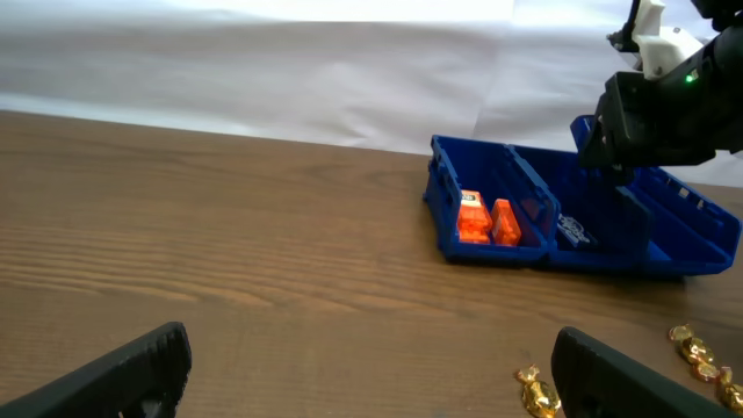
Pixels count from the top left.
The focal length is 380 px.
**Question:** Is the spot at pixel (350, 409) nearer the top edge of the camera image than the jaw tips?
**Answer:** No.

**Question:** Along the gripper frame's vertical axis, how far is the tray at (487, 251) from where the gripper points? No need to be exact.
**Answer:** The TCP, moving up or down in the gripper frame to center on the tray at (487, 251), needs to go 14 cm down.

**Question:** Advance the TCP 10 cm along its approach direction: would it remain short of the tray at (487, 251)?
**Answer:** yes

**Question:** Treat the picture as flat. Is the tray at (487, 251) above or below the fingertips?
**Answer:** The tray at (487, 251) appears above the fingertips in the picture.

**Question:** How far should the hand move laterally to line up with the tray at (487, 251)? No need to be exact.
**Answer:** The sideways correction needed to align the end effector with the tray at (487, 251) is 11 cm to the right.

